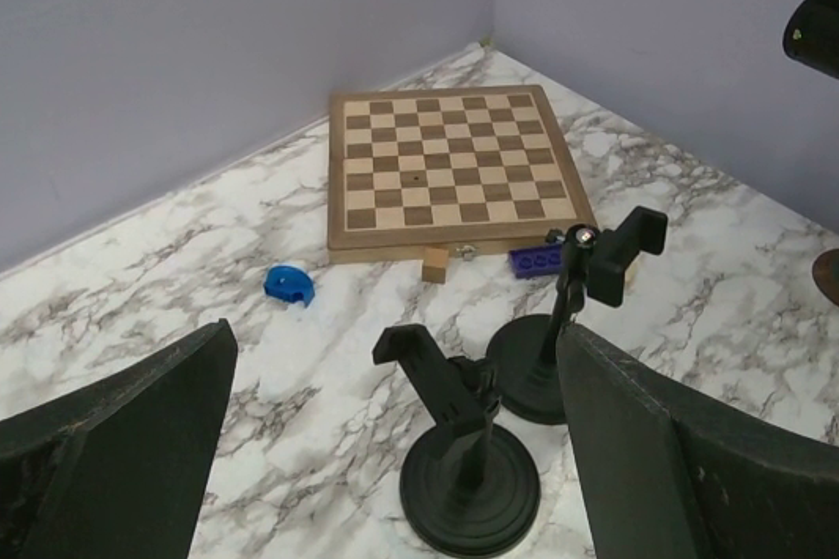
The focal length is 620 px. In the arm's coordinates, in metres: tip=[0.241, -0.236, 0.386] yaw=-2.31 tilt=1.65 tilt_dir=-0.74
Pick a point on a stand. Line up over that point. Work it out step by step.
Stand: at (597, 259)
Going straight down, the gripper lands: below the picture
Error right in the picture ≈ 0.123 m
Error up in the picture ≈ 0.192 m
Picture right, in the arm's axes = (cos(yaw), sin(yaw)) = (cos(-2.31), sin(-2.31)) = (-0.674, -0.739)
Picture up, in the arm's axes = (-sin(yaw), cos(yaw)) = (0.739, -0.674)
Move = error right × picture right + error up × picture up = 0.123 × (-0.674, -0.739) + 0.192 × (0.739, -0.674) = (0.059, -0.220) m
Goal = tip + move = (0.241, -0.236) + (0.059, -0.220) = (0.300, -0.456) m
Distance to move = √(0.059² + (-0.220)²) = 0.228 m
Lined up before moving (within 0.02 m)? 0.228 ≥ 0.02, so no
